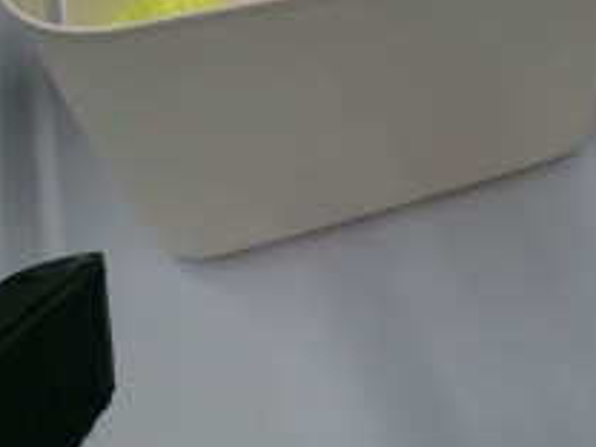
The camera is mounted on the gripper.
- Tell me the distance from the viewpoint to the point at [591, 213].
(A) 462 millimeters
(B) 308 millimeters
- B
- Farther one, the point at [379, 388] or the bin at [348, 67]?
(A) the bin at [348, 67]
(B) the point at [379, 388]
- B
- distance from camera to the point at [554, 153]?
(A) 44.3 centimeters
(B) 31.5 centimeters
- B
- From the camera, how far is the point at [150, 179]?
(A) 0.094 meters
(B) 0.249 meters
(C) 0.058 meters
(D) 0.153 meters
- B
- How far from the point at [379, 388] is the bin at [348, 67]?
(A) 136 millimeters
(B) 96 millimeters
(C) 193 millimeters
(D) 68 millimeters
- A
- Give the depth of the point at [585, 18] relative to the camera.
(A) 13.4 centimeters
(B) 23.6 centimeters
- B
